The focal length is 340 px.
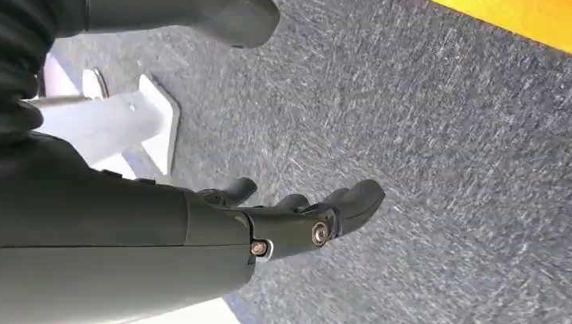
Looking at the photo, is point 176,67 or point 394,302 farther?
point 176,67

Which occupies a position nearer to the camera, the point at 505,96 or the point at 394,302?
the point at 505,96

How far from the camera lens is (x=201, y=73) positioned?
133.0 centimetres

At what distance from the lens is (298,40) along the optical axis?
3.174 feet

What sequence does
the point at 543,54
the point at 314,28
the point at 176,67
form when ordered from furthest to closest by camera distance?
the point at 176,67 → the point at 314,28 → the point at 543,54

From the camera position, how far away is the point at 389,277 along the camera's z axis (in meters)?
1.012

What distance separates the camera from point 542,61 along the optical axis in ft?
2.018

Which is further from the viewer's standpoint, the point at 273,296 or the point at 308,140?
the point at 273,296

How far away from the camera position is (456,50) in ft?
2.316

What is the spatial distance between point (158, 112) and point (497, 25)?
4.684ft

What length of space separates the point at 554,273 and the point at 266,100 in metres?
0.872

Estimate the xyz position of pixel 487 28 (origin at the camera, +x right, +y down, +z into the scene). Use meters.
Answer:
(0.394, -0.260, 0.656)

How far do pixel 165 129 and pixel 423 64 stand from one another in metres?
1.250

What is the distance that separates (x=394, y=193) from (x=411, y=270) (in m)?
0.231

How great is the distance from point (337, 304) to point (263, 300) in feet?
1.470

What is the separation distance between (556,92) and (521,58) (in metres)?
0.087

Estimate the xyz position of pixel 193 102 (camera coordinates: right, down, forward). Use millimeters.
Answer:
(-383, -249, 1419)

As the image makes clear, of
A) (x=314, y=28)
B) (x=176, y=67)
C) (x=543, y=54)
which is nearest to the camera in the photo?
(x=543, y=54)

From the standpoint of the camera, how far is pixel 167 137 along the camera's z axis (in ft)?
5.392

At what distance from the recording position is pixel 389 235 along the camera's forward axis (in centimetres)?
96.6

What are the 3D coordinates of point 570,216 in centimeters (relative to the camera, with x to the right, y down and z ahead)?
(55.6, 10.6, 66.0)

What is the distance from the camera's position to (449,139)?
76.9cm

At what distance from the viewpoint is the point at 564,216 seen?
26.23 inches
